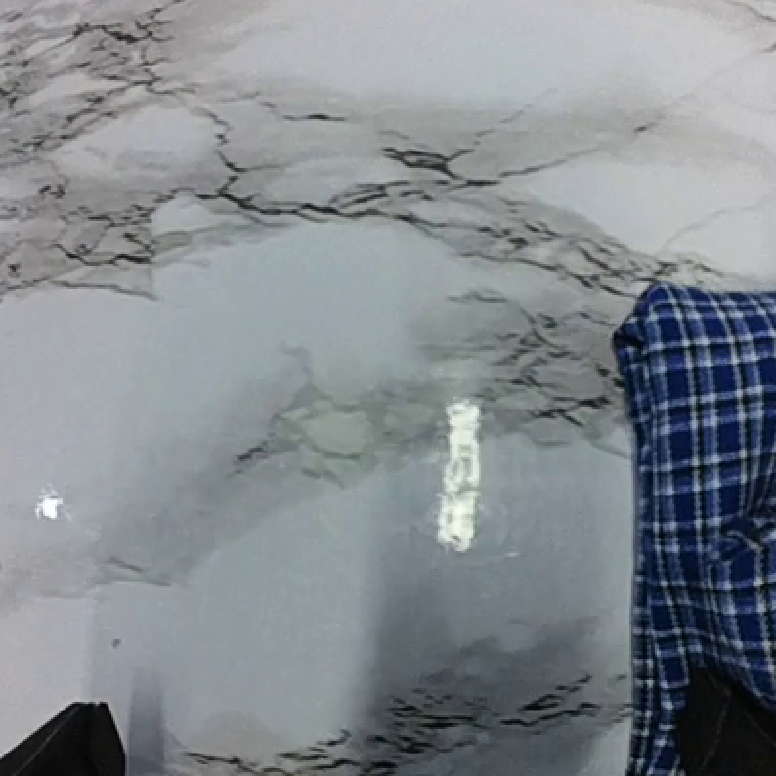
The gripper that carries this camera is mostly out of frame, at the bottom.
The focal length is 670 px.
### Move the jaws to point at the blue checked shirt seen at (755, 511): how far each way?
5.1 cm right; 3.6 cm up

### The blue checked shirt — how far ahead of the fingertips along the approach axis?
roughly 0.9 cm

